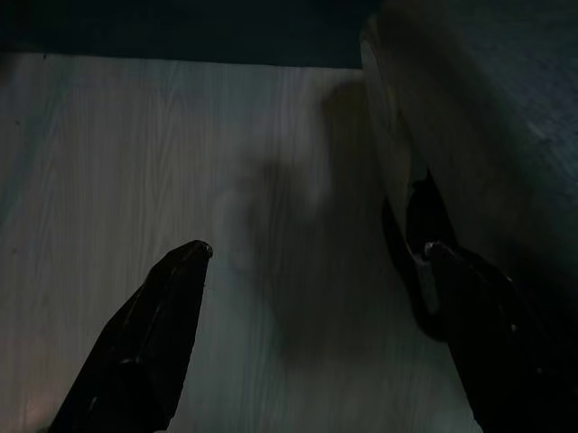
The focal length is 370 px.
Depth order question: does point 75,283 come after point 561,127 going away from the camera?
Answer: Yes.
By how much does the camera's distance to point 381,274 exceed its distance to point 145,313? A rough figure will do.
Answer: About 0.38 m.
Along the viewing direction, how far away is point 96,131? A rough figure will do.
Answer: About 0.53 m.
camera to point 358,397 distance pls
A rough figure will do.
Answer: About 0.45 m.
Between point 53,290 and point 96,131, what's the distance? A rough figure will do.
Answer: About 0.24 m.
